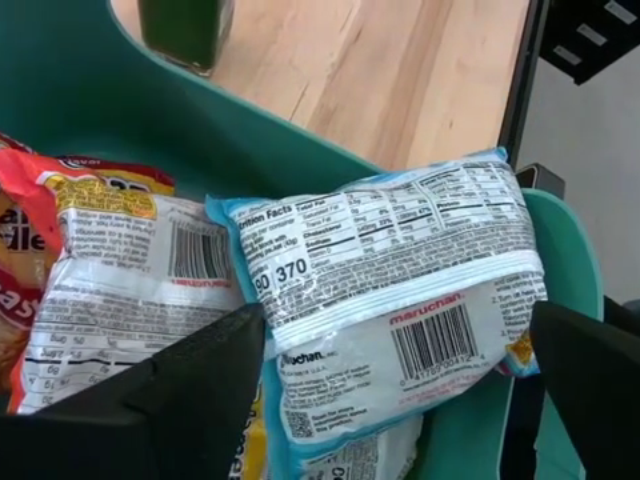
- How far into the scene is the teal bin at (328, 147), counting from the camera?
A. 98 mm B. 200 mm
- B.
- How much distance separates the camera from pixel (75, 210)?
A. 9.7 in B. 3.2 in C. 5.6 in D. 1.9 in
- C.
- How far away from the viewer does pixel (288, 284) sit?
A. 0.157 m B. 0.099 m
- A.
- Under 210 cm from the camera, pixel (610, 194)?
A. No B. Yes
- B.
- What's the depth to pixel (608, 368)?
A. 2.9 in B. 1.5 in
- A.
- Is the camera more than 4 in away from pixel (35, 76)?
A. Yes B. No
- A.
